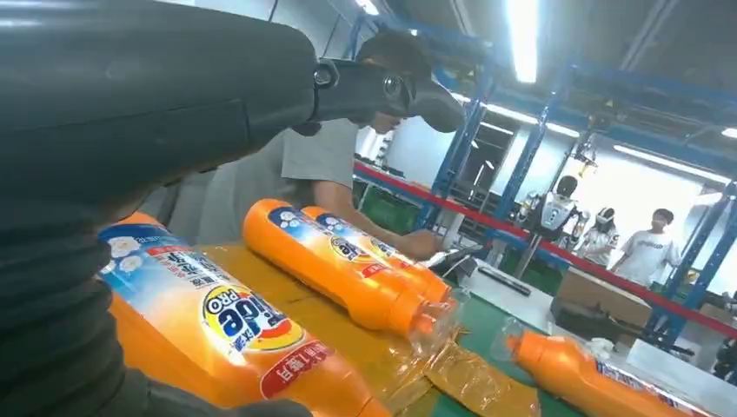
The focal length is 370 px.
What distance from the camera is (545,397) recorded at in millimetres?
436

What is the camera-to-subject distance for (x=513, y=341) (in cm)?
45.6

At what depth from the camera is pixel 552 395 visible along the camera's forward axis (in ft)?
1.422

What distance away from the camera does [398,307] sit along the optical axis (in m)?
0.397

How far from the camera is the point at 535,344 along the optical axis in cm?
43.9
